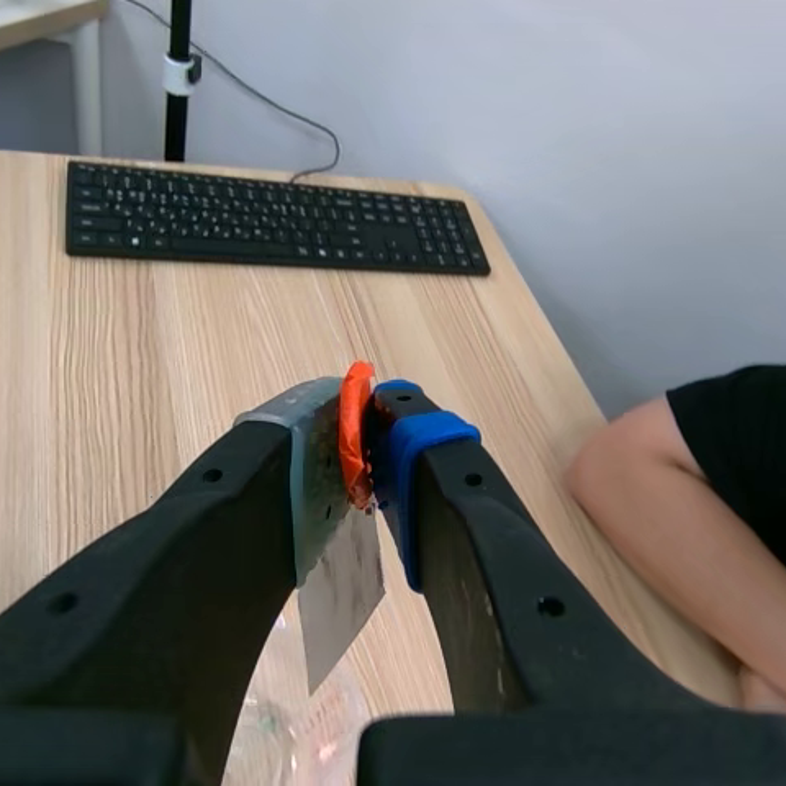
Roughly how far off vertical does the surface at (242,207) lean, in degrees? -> 85°
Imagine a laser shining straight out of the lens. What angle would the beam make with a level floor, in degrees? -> 49°
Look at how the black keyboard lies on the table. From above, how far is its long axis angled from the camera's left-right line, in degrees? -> 15°
